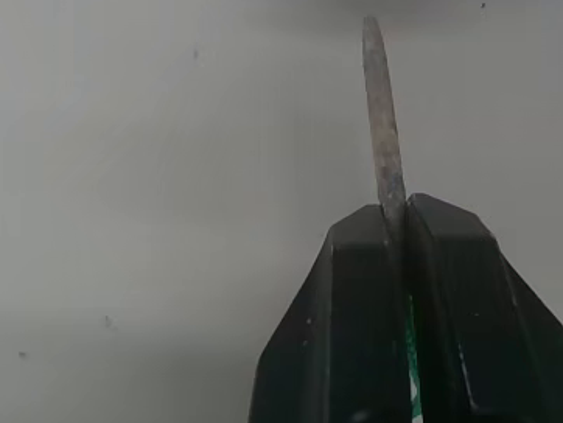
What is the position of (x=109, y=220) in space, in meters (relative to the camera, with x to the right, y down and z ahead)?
(-0.036, 0.002, 0.135)

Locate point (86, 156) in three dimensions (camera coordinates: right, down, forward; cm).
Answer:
(-4.3, -1.3, 14.1)

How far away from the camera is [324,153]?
0.139m

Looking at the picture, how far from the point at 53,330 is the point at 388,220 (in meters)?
0.072

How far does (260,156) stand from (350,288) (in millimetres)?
74

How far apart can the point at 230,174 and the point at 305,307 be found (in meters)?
0.069

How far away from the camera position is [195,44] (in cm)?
15.2

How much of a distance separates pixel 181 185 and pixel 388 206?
0.178 feet

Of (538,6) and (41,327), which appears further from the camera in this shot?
(538,6)

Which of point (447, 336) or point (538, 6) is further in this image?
point (538, 6)

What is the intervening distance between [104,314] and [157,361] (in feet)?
0.048

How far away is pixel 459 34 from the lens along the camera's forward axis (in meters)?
0.152

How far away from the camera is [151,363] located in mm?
123

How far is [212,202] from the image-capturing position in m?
0.137

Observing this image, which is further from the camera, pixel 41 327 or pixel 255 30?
pixel 255 30

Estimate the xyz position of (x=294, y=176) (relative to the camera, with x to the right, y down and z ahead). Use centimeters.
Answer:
(0.3, -0.8, 13.8)

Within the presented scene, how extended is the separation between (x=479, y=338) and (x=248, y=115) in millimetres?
92

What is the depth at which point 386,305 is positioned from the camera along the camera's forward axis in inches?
2.65

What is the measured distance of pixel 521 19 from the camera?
0.155 m

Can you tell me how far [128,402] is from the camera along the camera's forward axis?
120mm

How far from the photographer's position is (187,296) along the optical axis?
0.129m

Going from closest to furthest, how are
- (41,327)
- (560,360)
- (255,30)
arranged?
(560,360)
(41,327)
(255,30)

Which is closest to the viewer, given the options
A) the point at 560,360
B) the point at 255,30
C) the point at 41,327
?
the point at 560,360
